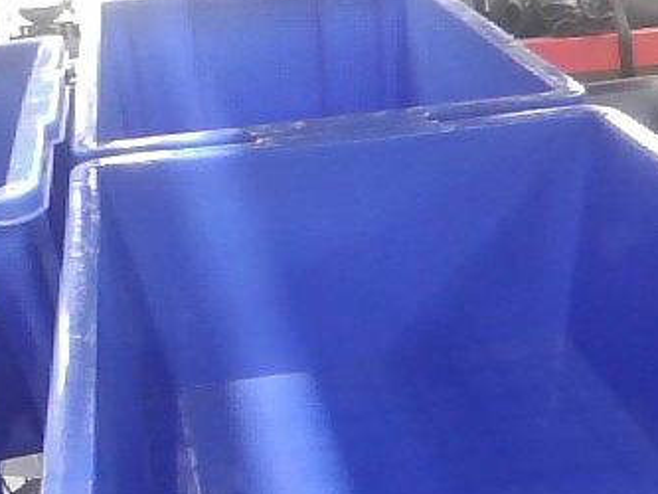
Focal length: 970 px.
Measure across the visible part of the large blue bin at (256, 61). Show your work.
Real span ≈ 35.5 cm
Opposite edges: (77, 83), (503, 33)
Span in the image = √((503 - 77)² + (83 - 33)²) = 429 px
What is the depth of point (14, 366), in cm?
53.7
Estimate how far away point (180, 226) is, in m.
0.63
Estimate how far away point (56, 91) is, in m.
0.66
